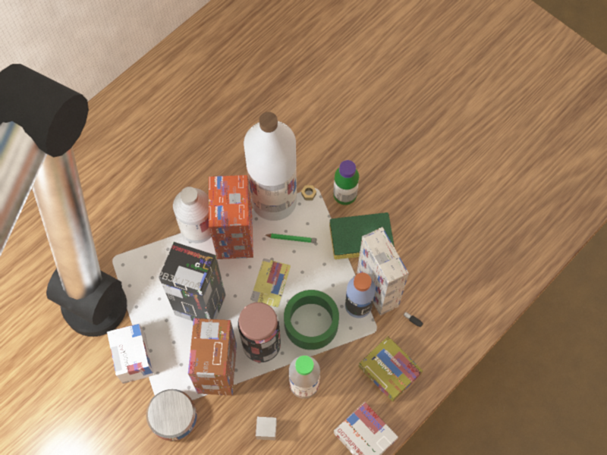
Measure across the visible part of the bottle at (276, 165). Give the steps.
Physical span ≈ 8.5 cm
Edge pixels: (246, 166), (296, 165)
Span in pixels = √((296 - 246)² + (166 - 165)²) = 50 px
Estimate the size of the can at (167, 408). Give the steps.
Physical span ≈ 8.8 cm
Edge pixels: (157, 393), (185, 435)
Span in pixels = √((185 - 157)² + (435 - 393)²) = 50 px
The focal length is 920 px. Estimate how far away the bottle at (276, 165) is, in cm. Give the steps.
Distance from the camera = focal length × physical span / span in pixels = 920 × 8.5 / 50 = 156.4 cm
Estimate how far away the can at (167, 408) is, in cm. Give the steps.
Distance from the camera = focal length × physical span / span in pixels = 920 × 8.8 / 50 = 161.9 cm
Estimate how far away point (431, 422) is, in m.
2.284
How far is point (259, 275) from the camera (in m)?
1.713
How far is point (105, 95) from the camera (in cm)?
186.5
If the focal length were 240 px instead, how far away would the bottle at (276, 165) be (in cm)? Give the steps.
Distance from the camera = focal length × physical span / span in pixels = 240 × 8.5 / 50 = 40.8 cm
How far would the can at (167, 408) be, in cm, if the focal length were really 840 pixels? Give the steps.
Distance from the camera = focal length × physical span / span in pixels = 840 × 8.8 / 50 = 147.8 cm
